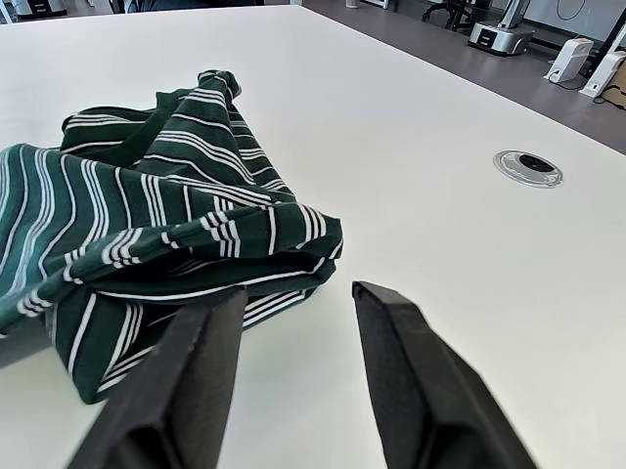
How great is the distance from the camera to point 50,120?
295mm

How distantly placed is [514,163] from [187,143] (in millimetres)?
312

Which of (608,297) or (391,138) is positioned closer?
(608,297)

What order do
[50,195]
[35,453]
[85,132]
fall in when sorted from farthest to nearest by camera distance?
1. [85,132]
2. [50,195]
3. [35,453]

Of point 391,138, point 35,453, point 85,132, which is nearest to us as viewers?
point 35,453

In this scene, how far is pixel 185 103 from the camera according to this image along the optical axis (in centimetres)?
22.0

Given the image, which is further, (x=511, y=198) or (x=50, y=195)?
(x=511, y=198)

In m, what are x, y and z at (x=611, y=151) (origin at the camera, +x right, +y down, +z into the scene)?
(0.336, -0.114, 0.326)

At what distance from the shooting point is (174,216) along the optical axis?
158mm

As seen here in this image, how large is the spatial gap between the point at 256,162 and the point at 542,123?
0.356 metres

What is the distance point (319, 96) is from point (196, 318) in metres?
0.382

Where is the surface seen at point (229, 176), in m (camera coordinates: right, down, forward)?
(-0.057, -0.054, 0.208)

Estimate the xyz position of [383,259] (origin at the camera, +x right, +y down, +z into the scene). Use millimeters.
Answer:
(52, 4, 211)

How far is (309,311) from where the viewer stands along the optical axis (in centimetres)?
17.6

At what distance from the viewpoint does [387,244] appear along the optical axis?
0.726 feet

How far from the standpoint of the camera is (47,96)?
1.082ft

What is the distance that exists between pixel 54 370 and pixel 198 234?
4.00 inches

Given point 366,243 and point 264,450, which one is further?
point 366,243

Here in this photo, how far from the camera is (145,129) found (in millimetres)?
227

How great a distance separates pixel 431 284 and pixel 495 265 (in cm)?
5.5

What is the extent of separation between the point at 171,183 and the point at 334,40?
0.517m

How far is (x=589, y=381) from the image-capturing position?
0.165 m

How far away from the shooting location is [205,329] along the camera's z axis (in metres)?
0.068
